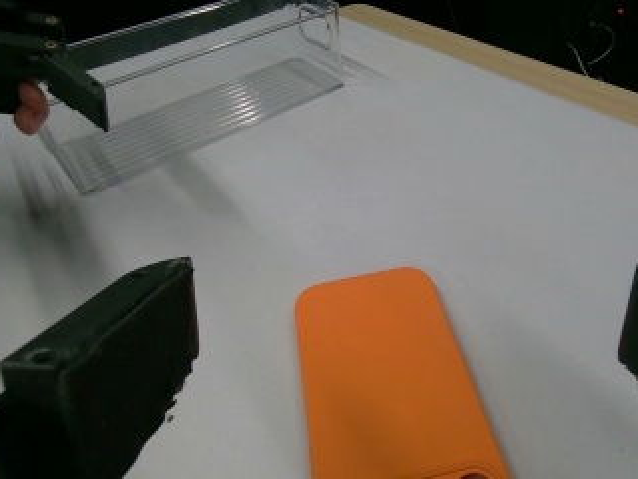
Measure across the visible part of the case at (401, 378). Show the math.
Physical size ≈ 7.4 cm
Endpoints: (304, 389), (467, 372)
Size in the image = √((467 - 304)² + (389 - 372)²) = 164 px
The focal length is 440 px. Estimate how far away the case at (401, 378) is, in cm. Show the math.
Distance from the camera = focal length · physical size / size in the image = 440 · 7.4 / 164 = 19.9 cm
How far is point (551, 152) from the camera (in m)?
0.326
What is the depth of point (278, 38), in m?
0.391
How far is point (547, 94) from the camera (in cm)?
38.7
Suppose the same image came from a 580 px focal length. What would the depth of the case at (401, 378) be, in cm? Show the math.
Distance from the camera = focal length · physical size / size in the image = 580 · 7.4 / 164 = 26.2 cm
